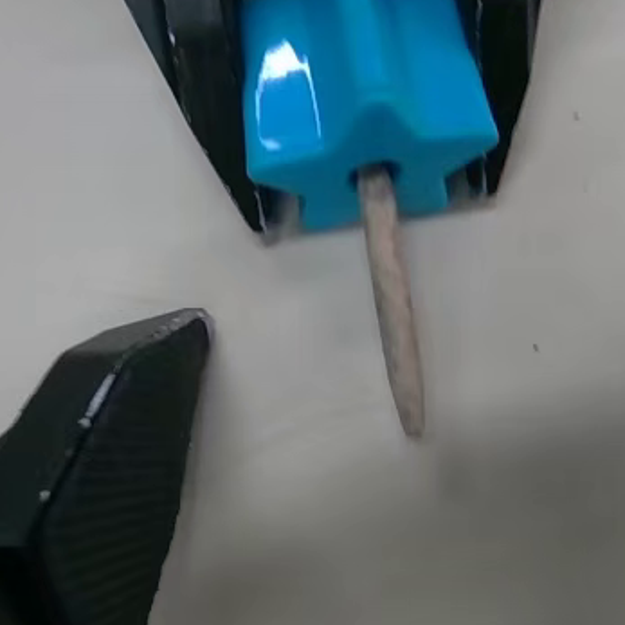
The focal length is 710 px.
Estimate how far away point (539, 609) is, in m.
0.087
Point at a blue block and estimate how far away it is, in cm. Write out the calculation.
Position in the image: (364, 76)
Edges: (243, 91), (473, 57)
Size in the image = sqrt((473 - 243)^2 + (91 - 57)^2) = 232 px
Actual size: about 3.1 cm
Distance = focal length * actual size / size in the image = 710 * 3.1 / 232 = 9.5 cm
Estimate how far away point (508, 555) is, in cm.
9.0
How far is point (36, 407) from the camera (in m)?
0.067
